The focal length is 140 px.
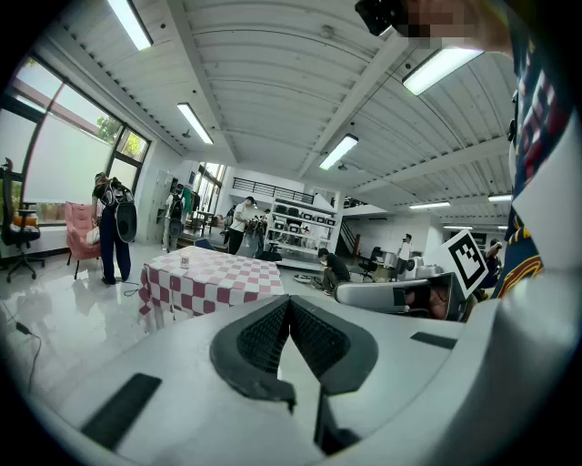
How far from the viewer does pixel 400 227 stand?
4774 mm

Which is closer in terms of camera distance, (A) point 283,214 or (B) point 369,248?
(A) point 283,214

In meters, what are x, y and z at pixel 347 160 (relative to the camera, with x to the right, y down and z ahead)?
(1.353, -1.592, 2.818)

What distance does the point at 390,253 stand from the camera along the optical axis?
16.088 feet

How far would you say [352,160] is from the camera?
9.062 feet

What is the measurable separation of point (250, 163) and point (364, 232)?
570.4 cm

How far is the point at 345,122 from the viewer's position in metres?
1.588

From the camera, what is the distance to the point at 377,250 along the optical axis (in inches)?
166.19

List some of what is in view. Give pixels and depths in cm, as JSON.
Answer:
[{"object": "container", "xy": [185, 260], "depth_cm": 66.5}]

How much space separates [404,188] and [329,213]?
2.302 metres

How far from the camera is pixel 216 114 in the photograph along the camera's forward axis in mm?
1803

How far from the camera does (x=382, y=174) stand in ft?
9.487

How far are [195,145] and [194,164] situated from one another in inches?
50.34

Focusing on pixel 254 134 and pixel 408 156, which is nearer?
pixel 408 156

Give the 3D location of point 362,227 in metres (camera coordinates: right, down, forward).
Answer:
(3.580, -0.097, 6.223)

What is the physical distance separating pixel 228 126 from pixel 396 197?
5.140 metres

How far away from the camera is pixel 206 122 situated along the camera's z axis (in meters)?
2.132

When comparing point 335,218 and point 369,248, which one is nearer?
point 335,218
